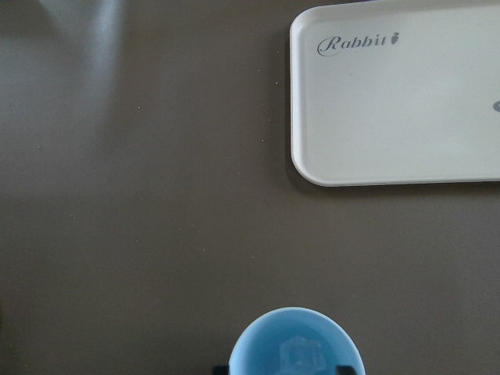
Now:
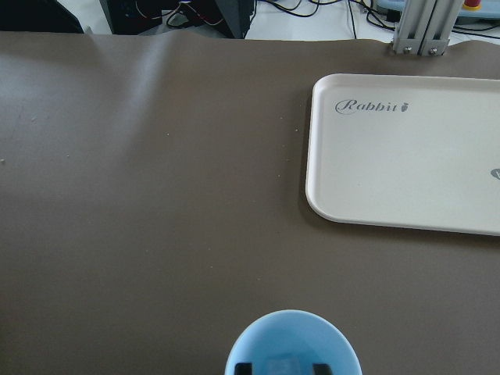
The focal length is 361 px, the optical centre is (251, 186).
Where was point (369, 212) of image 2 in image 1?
[361, 170]
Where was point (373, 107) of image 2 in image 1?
[360, 43]
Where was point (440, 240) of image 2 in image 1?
[438, 192]
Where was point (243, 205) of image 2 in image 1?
[228, 178]
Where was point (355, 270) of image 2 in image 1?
[351, 236]
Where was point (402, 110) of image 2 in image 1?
[393, 42]
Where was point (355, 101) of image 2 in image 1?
[338, 39]
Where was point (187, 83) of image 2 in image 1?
[150, 42]
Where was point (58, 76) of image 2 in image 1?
[11, 54]
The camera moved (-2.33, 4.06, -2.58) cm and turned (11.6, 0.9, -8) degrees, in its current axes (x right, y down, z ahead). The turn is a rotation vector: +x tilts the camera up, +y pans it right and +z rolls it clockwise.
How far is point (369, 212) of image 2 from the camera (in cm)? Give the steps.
Match in image 1: (361, 170)
Lens distortion: small
Corrected for the turn = (361, 170) rotated by (-11.6, -0.9, 8) degrees = (353, 259)
Disparity in y = 259 − 212 = 47 px
Pixels from centre = 259 − 186 = 73 px
Depth = (focal length × move down − pixels from centre × move ahead) ÷ disparity = (361 × 4.06 − 73 × (-2.58)) ÷ 47 = (1465.66 − (-188.34)) ÷ 47 = 1654 ÷ 47 = 35.2 cm
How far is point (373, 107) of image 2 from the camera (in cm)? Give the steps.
Match in image 1: (360, 43)
Lens distortion: small
Corrected for the turn = (360, 43) rotated by (-11.6, -0.9, 8) degrees = (361, 137)
Disparity in y = 137 − 107 = 30 px
Pixels from centre = 137 − 186 = -49 px
Depth = (focal length × move down − pixels from centre × move ahead) ÷ disparity = (361 × 4.06 − (-49) × (-2.58)) ÷ 30 = (1465.66 − 126.42) ÷ 30 = 1339.24 ÷ 30 = 44.6 cm
